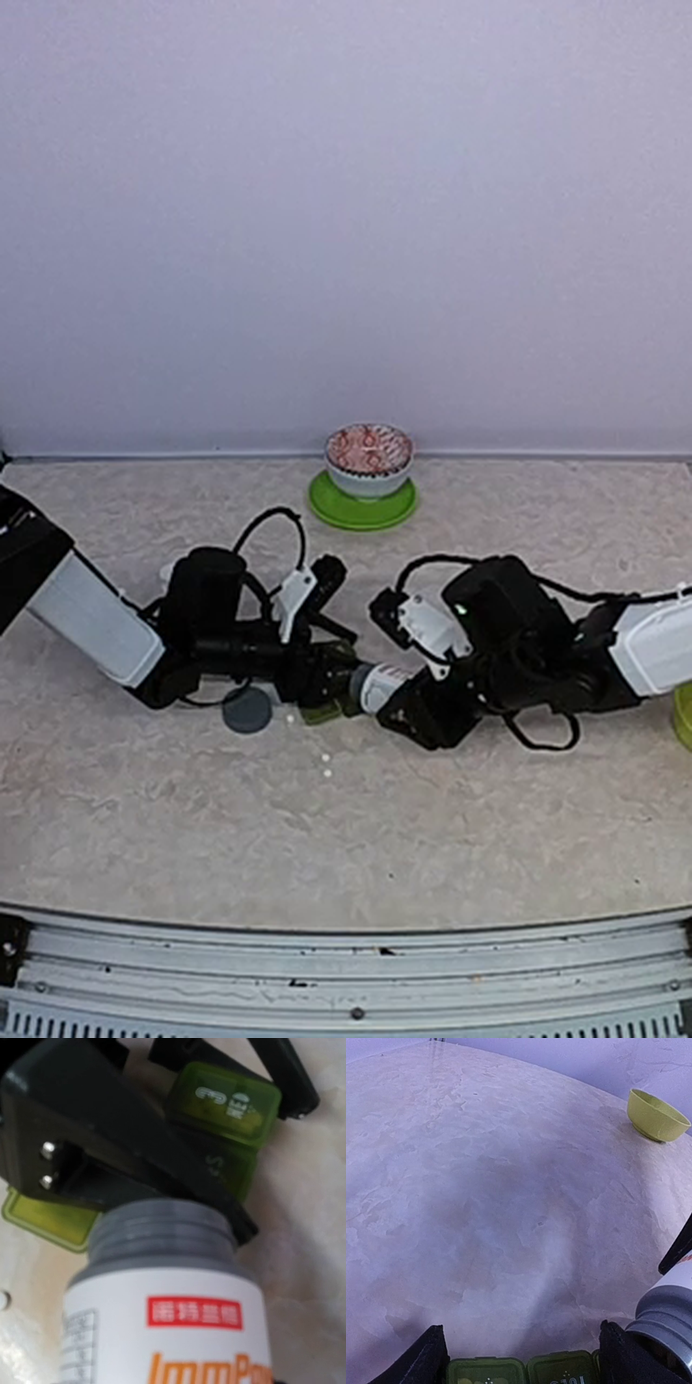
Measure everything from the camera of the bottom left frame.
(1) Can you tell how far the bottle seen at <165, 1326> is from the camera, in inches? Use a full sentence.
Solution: Relative to the camera, the bottle seen at <165, 1326> sits at a depth of 2.6 inches.
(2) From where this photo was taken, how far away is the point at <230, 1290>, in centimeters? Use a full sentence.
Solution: From the lens, the point at <230, 1290> is about 7.4 centimeters away.
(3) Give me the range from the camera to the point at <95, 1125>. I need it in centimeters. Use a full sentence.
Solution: The range from the camera to the point at <95, 1125> is 8.0 centimeters.
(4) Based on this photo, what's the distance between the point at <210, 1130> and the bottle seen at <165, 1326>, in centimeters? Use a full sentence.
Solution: The distance separating the point at <210, 1130> and the bottle seen at <165, 1326> is roughly 8.6 centimeters.
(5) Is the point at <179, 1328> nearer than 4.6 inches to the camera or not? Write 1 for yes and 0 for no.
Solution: 1
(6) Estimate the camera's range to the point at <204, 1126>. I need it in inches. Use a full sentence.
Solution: From the lens, the point at <204, 1126> is about 5.3 inches away.
